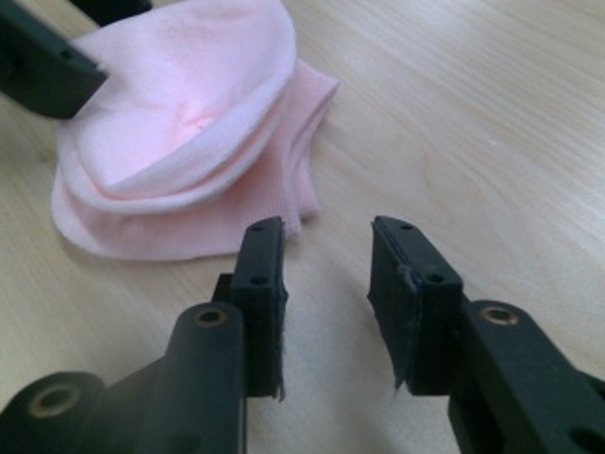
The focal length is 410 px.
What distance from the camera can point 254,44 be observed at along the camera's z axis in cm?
12.6

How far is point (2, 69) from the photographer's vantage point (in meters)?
0.103

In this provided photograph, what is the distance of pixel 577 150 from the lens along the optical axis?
0.161m

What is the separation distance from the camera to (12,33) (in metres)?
0.099

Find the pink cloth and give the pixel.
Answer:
(184, 142)

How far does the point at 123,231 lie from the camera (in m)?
0.118

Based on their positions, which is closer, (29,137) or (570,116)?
(29,137)

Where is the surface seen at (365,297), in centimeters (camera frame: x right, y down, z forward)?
(1.8, 2.0, 11.9)

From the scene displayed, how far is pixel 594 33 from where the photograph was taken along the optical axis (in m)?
0.207

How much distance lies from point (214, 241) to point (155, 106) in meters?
0.045

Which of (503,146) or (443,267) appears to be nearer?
(443,267)

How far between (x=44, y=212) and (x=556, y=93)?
20.5 centimetres

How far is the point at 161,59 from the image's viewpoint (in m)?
0.128

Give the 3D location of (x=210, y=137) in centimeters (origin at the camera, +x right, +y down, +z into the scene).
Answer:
(-2.2, -2.1, 9.6)

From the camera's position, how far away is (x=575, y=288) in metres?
0.128

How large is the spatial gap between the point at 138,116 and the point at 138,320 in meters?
0.057

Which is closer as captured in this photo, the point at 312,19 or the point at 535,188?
the point at 535,188

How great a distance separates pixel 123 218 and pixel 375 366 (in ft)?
0.268
